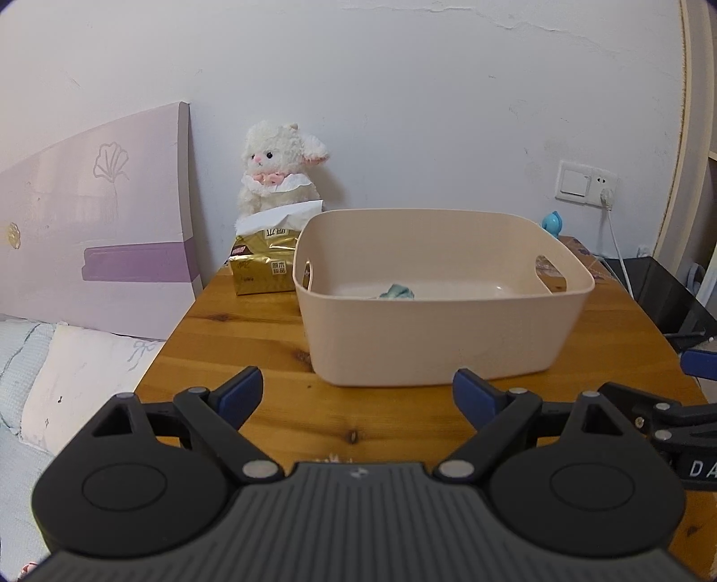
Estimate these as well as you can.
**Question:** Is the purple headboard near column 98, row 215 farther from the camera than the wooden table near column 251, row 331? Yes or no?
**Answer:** Yes.

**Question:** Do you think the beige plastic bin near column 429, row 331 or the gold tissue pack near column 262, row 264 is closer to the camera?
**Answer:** beige plastic bin

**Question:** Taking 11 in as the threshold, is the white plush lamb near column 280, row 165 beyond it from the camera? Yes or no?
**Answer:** Yes.

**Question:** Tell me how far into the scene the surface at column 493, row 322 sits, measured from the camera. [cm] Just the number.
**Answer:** 26.7

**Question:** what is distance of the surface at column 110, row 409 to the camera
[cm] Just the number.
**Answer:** 7.3

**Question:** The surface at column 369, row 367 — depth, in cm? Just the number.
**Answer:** 30.3

